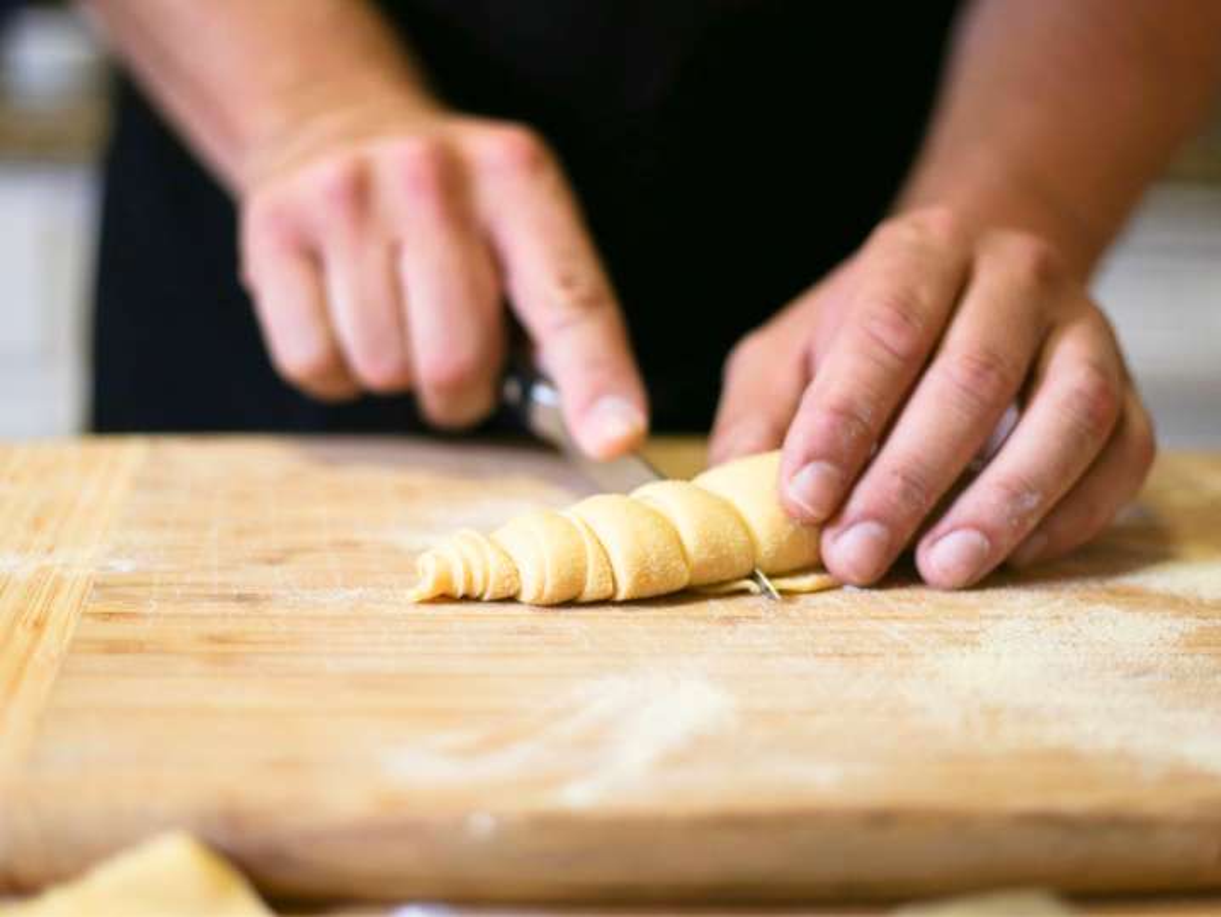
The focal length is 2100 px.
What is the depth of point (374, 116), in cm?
55.1
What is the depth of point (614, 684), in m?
0.40
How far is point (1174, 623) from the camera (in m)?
0.44
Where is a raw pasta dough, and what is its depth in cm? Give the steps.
Position in the image: (635, 545)
Edges: (420, 572), (812, 528)
Size in pixels = √((812 - 420)² + (572 - 528)²) = 394 px
True size ≈ 8.2 cm
Distance = focal length × true size / size in pixels = 2100 × 8.2 / 394 = 43.7 cm
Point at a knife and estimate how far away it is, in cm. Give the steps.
Position in the image: (599, 472)
Edges: (504, 383), (779, 598)
Size in pixels = √((779 - 504)² + (598 - 383)²) = 349 px
True size ≈ 8.7 cm
Distance = focal length × true size / size in pixels = 2100 × 8.7 / 349 = 52.3 cm
